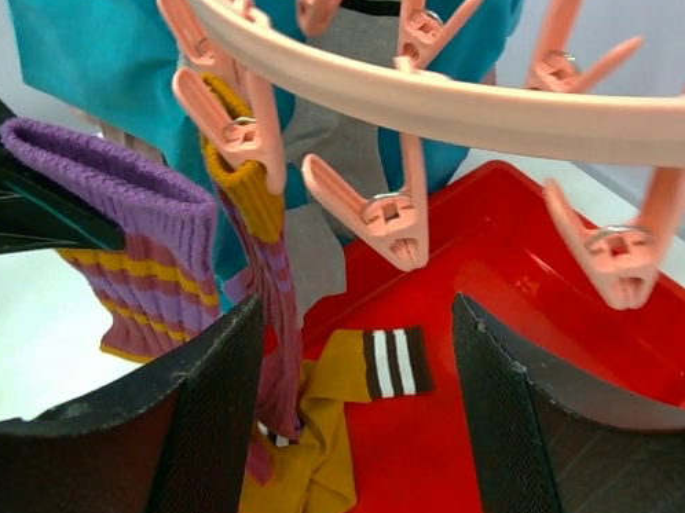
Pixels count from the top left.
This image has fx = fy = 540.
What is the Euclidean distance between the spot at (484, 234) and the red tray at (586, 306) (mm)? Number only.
132
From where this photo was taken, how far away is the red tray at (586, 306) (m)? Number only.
0.540
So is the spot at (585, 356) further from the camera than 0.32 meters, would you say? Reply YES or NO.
YES.
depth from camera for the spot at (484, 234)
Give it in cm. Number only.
60.2
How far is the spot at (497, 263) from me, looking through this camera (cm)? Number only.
57.8
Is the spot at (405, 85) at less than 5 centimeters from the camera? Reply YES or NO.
NO.
